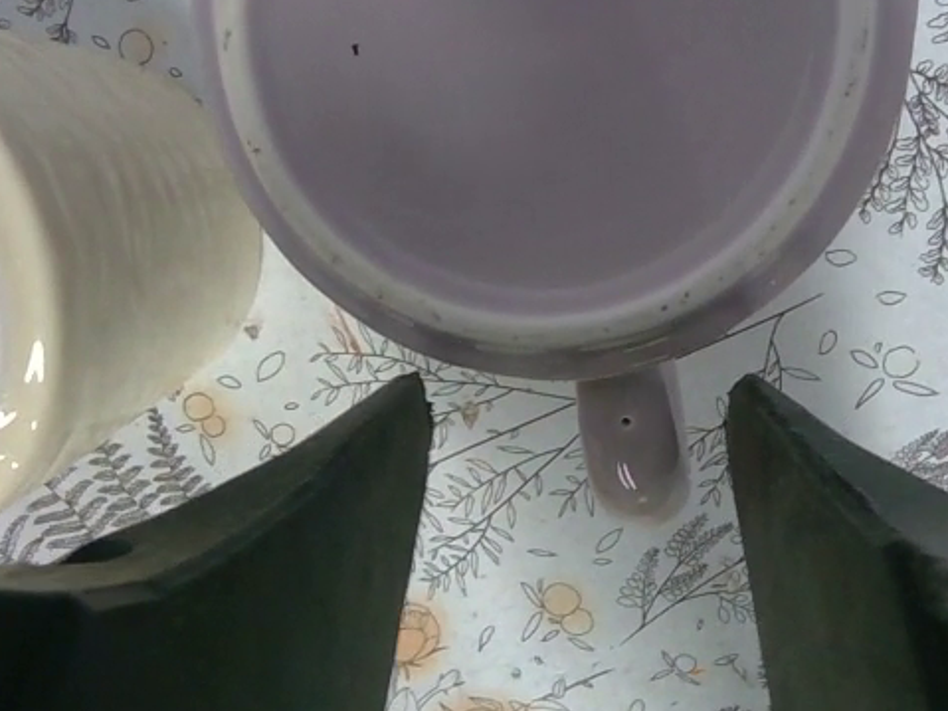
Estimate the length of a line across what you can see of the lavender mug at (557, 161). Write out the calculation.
True size ≈ 9.9 cm
Edge pixels: (230, 161), (881, 161)
Size in the image = 881 - 230 = 651 px
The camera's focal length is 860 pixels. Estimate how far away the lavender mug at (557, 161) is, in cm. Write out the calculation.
Depth = focal length * true size / size in the image = 860 * 9.9 / 651 = 13.1 cm
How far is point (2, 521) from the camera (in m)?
0.243
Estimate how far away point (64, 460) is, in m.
0.159
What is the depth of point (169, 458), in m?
0.232
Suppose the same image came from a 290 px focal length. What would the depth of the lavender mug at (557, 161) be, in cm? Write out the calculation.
Depth = focal length * true size / size in the image = 290 * 9.9 / 651 = 4.4 cm
